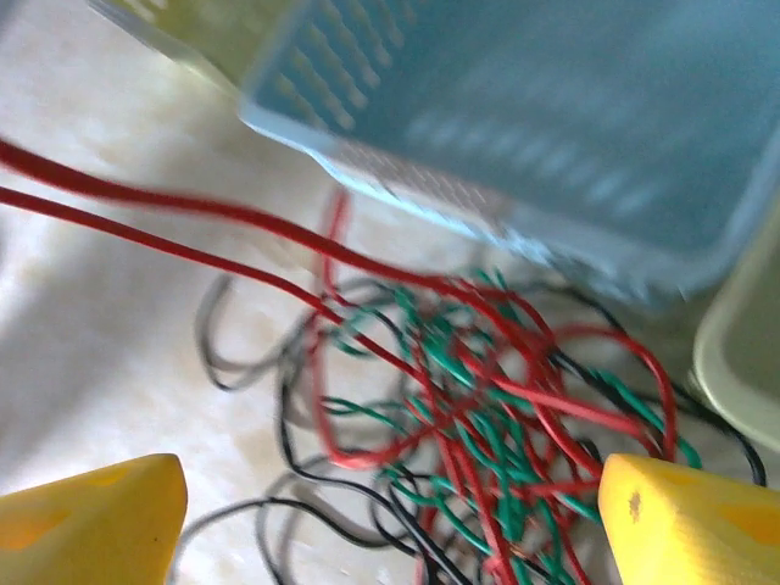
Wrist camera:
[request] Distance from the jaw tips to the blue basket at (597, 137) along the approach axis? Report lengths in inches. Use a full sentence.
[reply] Only counting the approach direction, the blue basket at (597, 137) is forward of the fingertip plane by 7.1 inches.
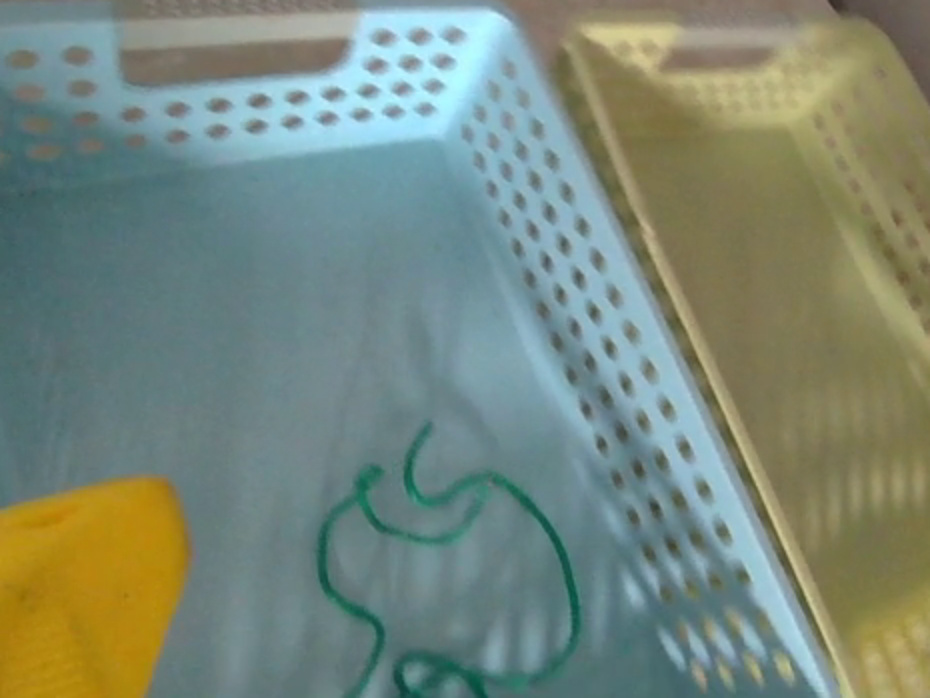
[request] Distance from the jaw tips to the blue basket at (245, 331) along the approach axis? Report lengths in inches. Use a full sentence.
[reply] Only counting the approach direction, the blue basket at (245, 331) is forward of the fingertip plane by 7.0 inches.
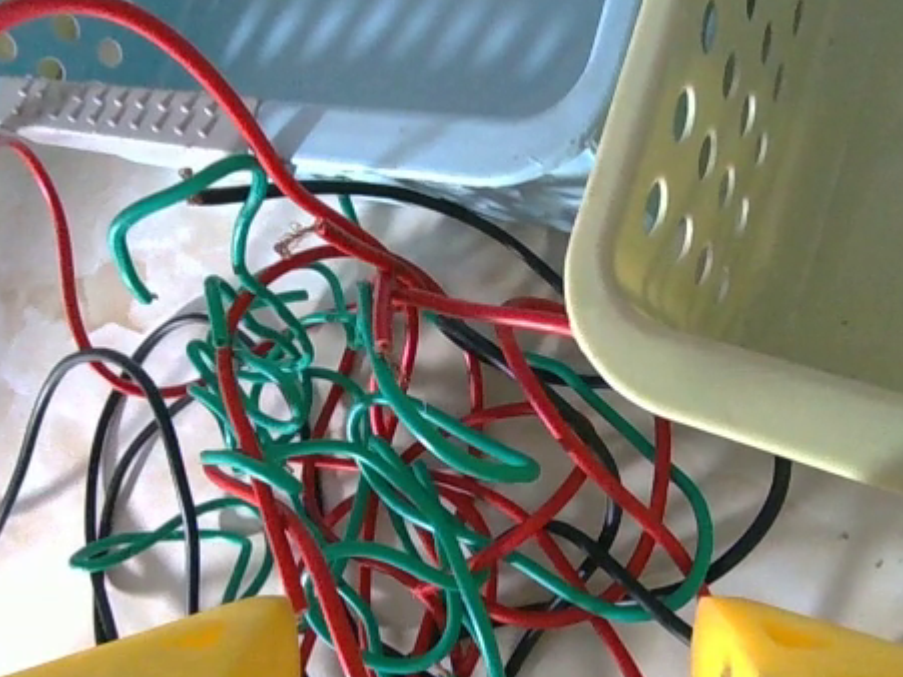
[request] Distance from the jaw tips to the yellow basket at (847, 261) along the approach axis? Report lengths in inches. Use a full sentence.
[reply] Only counting the approach direction, the yellow basket at (847, 261) is forward of the fingertip plane by 3.6 inches.
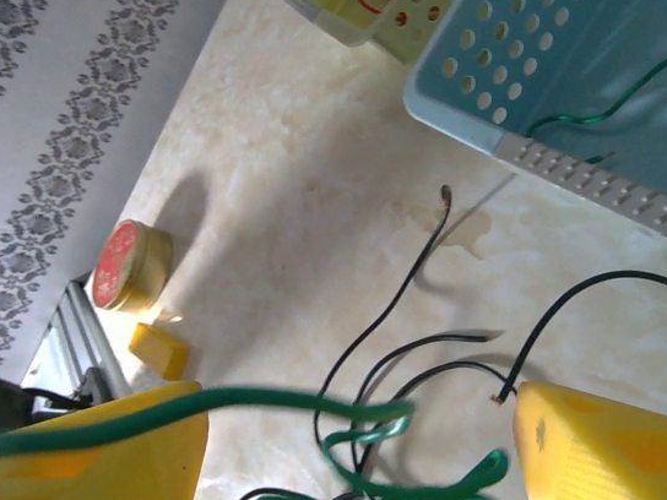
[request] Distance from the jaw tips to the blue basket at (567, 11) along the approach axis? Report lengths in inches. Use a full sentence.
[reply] Only counting the approach direction, the blue basket at (567, 11) is forward of the fingertip plane by 7.9 inches.
